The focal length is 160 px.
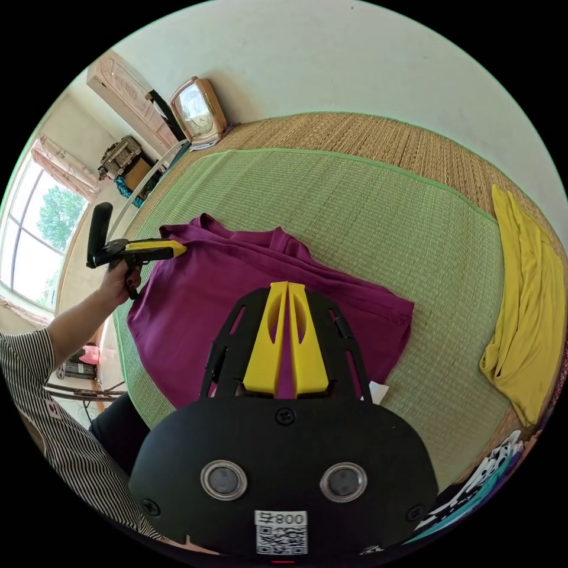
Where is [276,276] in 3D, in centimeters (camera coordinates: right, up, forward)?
(-1.2, 1.7, 24.6)

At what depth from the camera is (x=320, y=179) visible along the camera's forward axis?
285 mm

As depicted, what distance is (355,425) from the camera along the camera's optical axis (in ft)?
0.13

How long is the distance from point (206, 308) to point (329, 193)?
1.000 feet

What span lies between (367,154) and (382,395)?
1.431ft

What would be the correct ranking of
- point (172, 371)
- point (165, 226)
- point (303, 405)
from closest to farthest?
point (303, 405) → point (172, 371) → point (165, 226)

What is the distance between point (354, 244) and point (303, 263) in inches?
3.31

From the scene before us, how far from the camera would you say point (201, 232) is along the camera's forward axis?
33.5 cm

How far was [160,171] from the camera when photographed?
147.5 cm

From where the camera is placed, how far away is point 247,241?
28.1 cm

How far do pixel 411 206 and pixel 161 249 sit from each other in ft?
1.58

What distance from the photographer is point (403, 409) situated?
13.5 cm

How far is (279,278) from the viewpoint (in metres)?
0.24

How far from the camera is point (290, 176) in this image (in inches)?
12.39

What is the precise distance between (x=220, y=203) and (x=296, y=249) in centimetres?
27.6

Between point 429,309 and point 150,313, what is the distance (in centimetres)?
54.3

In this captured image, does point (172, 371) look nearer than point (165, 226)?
Yes

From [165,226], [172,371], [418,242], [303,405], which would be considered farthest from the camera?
[165,226]

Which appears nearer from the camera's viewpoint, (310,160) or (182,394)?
(182,394)

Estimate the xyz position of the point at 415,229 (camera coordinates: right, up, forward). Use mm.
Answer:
(197, 88, 194)

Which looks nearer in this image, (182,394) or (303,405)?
(303,405)

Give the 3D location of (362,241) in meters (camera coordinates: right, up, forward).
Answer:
(0.115, 0.068, 0.223)

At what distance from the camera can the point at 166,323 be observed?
0.30 meters
